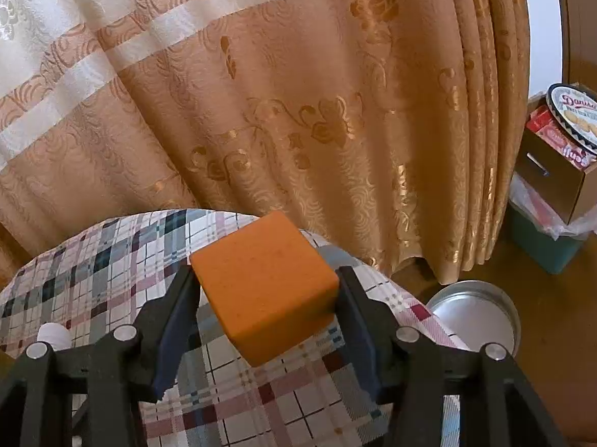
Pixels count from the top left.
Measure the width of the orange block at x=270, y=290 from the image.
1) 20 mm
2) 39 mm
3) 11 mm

2) 39 mm

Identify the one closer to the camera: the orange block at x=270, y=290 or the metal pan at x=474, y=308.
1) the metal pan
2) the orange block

2) the orange block

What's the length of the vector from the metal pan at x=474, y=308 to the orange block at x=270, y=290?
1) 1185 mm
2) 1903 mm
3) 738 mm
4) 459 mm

3) 738 mm

